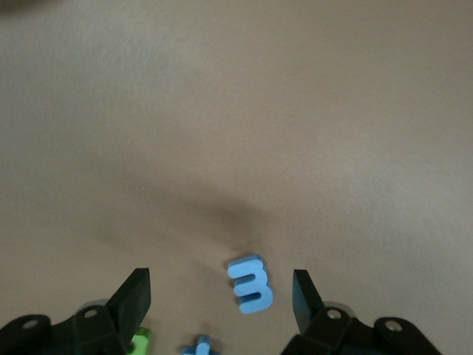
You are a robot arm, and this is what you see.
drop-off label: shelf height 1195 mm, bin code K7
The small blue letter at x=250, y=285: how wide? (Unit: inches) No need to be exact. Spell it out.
One inch
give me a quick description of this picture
A wrist-camera view of a plain beige surface with two black gripper fingers at the bottom, a blue letter-shaped piece between them, and another blue piece and a green piece partly in view at the bottom edge.
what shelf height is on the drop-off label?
1195 mm
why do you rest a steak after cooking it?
Resting lets the juices settle so less runs out when you cut it.
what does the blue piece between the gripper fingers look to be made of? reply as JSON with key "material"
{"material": "plastic or foam"}
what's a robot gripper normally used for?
It's used to grasp, hold and move objects.
